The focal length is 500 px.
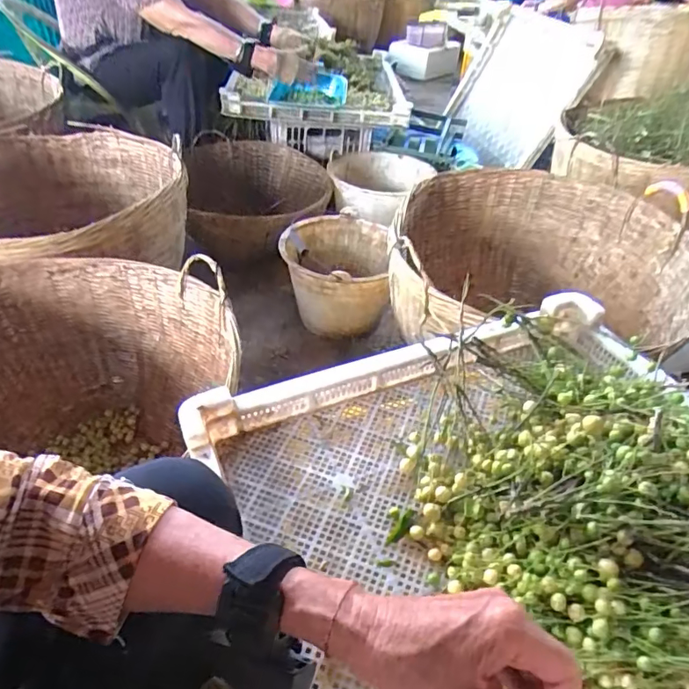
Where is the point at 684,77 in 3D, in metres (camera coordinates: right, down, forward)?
(1.226, -0.953, 1.908)

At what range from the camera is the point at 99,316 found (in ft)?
3.234

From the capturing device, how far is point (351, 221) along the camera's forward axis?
1391 millimetres

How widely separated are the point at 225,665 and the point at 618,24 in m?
2.303

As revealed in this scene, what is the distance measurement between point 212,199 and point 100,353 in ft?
3.411

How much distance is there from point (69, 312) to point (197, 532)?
2.719ft

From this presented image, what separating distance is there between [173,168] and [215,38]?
1.337 feet

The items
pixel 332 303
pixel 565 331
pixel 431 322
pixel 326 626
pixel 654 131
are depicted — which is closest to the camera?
pixel 326 626

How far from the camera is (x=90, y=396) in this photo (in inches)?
42.25

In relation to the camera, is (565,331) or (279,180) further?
(279,180)

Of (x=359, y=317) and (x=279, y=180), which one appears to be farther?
(x=279, y=180)

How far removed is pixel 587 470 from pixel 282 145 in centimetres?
155.9

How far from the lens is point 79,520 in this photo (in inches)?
11.09

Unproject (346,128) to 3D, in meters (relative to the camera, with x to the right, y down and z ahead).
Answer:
(0.006, -0.700, 1.710)

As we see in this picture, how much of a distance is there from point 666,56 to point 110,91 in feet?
6.269

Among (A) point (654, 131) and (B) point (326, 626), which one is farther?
(A) point (654, 131)

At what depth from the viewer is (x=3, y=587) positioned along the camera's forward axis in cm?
28.0

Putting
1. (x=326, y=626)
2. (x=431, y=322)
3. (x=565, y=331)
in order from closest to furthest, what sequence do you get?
(x=326, y=626) → (x=565, y=331) → (x=431, y=322)

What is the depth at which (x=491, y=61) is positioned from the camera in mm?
2376

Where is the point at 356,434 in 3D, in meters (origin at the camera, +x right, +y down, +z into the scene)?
(0.015, 0.115, 0.621)

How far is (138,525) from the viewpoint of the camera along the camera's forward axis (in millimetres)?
285

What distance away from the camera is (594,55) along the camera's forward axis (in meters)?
1.934

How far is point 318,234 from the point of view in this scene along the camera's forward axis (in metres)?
1.377
